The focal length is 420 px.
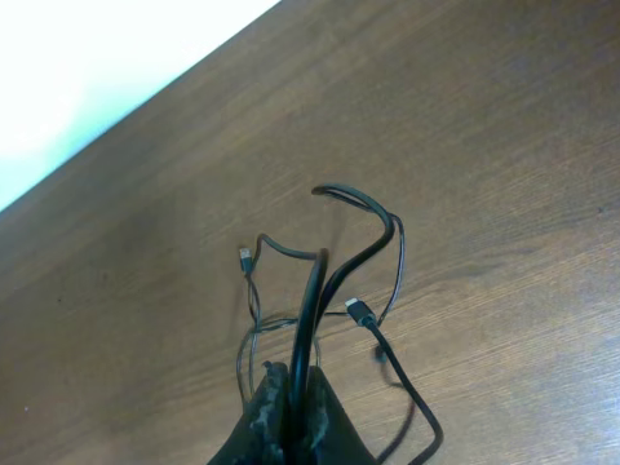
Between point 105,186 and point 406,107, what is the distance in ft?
1.50

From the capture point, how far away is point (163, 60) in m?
0.57

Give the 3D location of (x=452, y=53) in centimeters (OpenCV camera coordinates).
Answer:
(15.8, -19.8, 46.4)

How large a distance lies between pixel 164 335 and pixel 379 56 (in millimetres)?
451

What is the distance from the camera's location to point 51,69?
507 mm

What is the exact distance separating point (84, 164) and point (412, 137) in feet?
1.67

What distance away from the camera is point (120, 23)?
1.608 ft

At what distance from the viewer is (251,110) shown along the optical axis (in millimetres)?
552

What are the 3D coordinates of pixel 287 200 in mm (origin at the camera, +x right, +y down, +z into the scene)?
(-28, -39, 518)

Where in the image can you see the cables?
(306, 324)

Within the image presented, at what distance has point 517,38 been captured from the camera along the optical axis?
1.449 ft

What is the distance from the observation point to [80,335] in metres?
0.62

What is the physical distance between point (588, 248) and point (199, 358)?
45.4 cm

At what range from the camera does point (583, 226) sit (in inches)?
15.82

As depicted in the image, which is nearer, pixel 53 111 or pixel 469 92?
pixel 469 92

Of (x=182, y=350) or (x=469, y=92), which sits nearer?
(x=469, y=92)

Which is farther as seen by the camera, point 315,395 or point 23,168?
point 23,168

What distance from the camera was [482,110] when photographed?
0.45m
